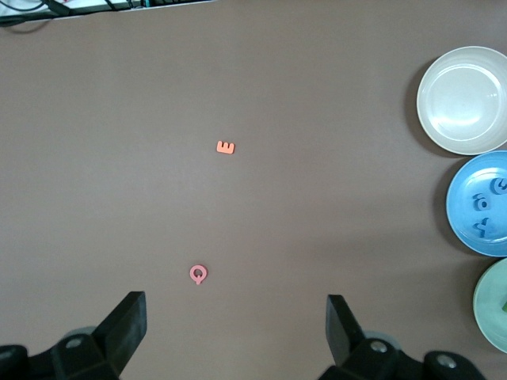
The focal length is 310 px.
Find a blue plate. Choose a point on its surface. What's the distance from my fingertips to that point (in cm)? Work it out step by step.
Where the fingertips would meet: pixel (236, 309), depth ≈ 16.4 cm
Blue plate: pixel (478, 189), depth ≈ 57.7 cm
Ahead = object depth - fingertip depth = 57.7 - 16.4 = 41.3 cm
Right of the fingertips ≈ 43.2 cm
Down from the fingertips ≈ -7.0 cm
Total distance = √(ahead² + right² + down²) = √(41.3² + 43.2² + (-7.0)²) = 60.2 cm
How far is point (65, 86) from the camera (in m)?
0.607
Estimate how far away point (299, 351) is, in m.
0.609
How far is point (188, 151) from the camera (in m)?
0.604
